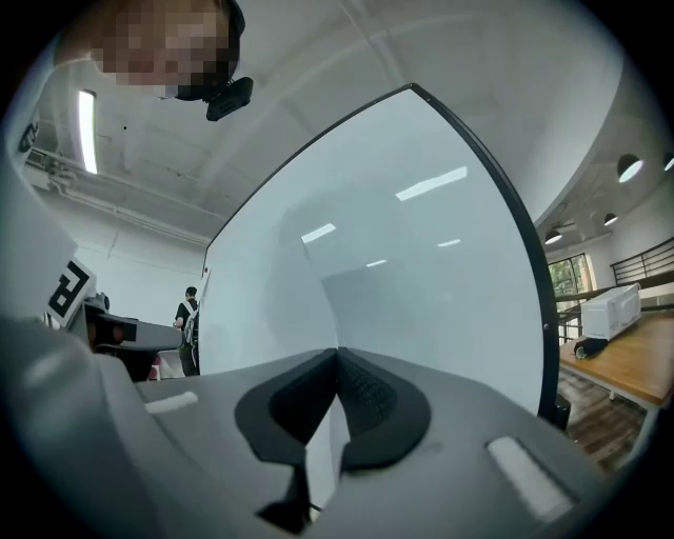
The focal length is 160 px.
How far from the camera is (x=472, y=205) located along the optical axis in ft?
0.457

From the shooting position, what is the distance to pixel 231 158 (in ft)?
6.634

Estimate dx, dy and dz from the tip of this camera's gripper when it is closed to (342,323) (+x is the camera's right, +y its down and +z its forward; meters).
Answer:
(0.014, 0.021, 0.097)

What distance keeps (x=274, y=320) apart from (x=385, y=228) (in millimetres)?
254

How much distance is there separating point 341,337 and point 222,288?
51.2 centimetres

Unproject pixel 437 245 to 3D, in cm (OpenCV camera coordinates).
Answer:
(10.9, -2.4, 15.7)

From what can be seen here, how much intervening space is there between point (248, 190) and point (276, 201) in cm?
311.8

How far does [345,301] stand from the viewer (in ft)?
0.682

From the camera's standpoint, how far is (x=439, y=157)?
0.168 meters

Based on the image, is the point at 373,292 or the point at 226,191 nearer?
the point at 373,292

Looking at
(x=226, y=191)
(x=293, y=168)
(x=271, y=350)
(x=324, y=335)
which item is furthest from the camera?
(x=226, y=191)

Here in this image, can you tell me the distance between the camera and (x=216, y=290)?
541 millimetres

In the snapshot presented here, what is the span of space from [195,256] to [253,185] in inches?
74.02

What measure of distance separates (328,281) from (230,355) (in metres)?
0.415

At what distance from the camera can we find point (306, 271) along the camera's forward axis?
0.855 ft

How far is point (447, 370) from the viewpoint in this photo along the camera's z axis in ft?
0.408

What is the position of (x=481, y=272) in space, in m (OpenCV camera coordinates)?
(0.143, 0.004, 0.126)

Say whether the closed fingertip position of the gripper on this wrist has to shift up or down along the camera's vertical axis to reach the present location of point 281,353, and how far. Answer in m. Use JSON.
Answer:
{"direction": "down", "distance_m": 0.101}

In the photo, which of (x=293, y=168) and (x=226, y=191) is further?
(x=226, y=191)

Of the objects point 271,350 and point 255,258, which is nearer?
point 271,350

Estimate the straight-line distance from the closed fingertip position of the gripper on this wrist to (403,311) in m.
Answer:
0.098

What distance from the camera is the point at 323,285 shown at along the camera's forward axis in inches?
9.23

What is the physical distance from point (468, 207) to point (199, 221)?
384.8cm

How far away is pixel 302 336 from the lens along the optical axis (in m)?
0.238

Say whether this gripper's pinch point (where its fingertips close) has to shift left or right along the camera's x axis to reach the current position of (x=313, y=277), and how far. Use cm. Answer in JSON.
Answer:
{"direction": "left", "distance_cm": 3.2}

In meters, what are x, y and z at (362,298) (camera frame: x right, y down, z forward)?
(0.031, 0.038, 0.195)

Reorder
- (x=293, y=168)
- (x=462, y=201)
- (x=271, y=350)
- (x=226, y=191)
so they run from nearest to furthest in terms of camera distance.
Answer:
(x=462, y=201) < (x=271, y=350) < (x=293, y=168) < (x=226, y=191)
